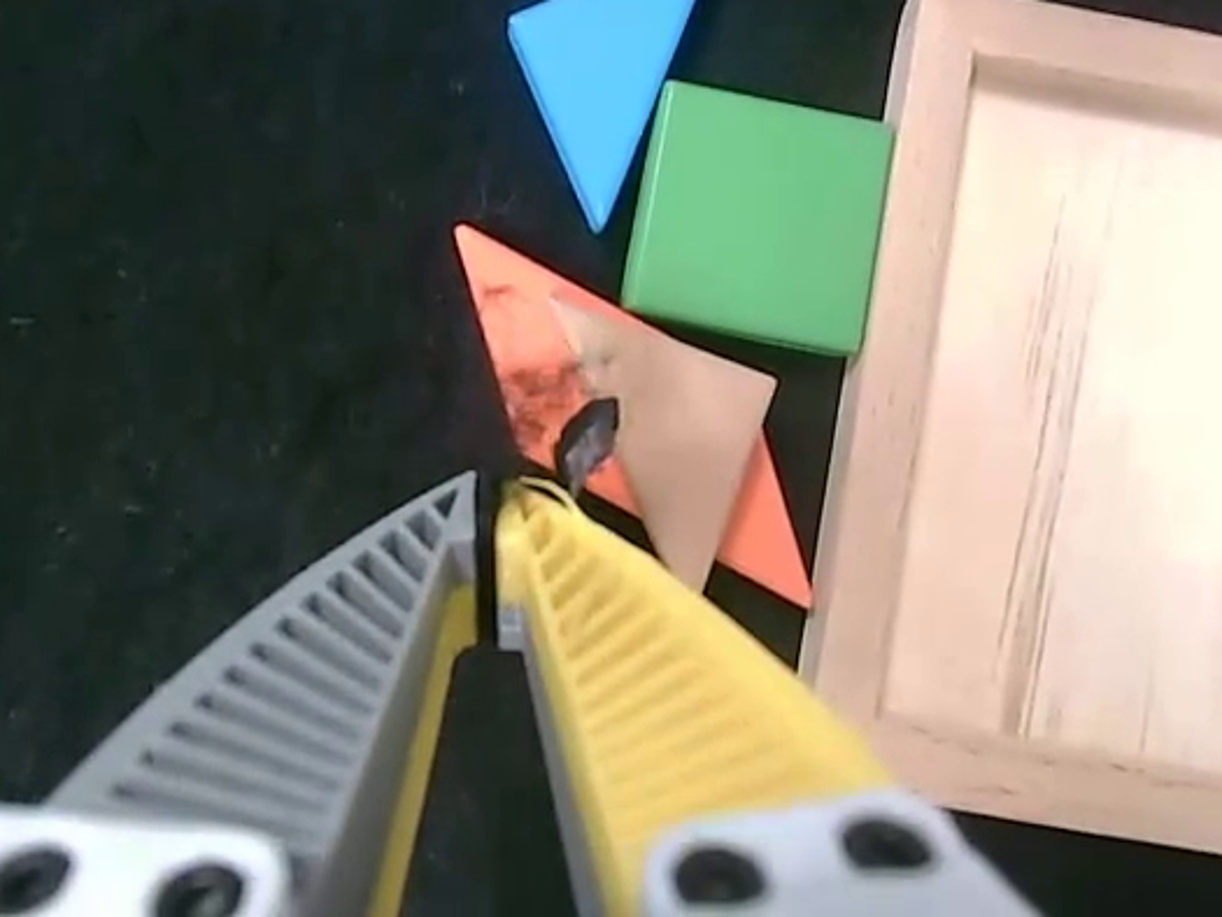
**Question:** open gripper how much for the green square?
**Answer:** 0.035 meters

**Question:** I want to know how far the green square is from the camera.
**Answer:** 0.153 meters

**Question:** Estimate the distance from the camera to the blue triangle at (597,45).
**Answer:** 0.157 meters

